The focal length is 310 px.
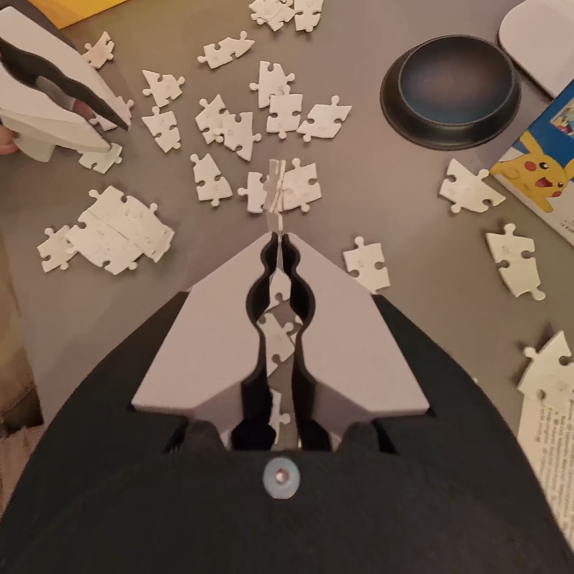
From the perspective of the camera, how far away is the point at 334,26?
23.5 cm

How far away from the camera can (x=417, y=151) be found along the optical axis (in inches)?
8.25

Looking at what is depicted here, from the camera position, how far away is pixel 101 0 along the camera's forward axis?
26.2 cm

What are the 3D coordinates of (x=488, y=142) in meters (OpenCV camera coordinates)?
(0.135, -0.098, 0.204)

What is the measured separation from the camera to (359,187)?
0.691 ft

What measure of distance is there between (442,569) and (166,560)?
1.44 inches

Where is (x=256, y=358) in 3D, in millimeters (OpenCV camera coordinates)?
(-7, 17, 76)

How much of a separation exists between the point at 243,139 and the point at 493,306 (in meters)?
0.203

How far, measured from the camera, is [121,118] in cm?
21.0

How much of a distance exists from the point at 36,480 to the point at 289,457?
0.141 feet

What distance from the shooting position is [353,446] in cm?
5.9

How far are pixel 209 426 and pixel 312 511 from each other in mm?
24

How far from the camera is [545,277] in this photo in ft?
0.610

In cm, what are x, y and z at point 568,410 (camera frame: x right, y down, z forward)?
(15.0, 6.5, 17.4)

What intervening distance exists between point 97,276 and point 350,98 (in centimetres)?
23.1

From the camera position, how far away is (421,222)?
0.660ft

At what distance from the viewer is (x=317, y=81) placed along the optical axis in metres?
0.229

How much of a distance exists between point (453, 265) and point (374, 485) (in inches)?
6.87
